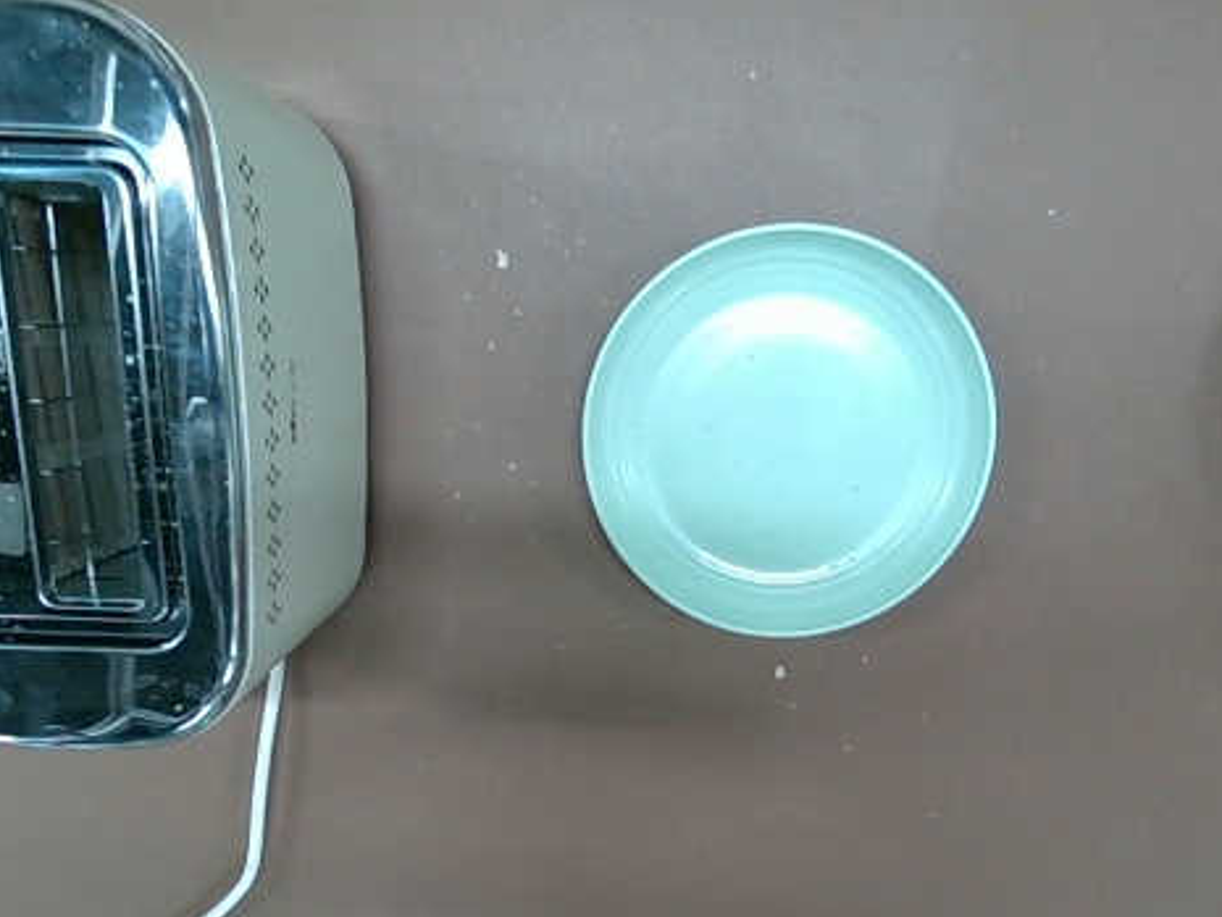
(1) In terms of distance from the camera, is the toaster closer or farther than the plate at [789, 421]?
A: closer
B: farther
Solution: A
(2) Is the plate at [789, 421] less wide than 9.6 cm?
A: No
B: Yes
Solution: A
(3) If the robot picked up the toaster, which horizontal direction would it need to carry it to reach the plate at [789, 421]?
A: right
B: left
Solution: A
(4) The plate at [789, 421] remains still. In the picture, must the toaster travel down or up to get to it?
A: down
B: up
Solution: A
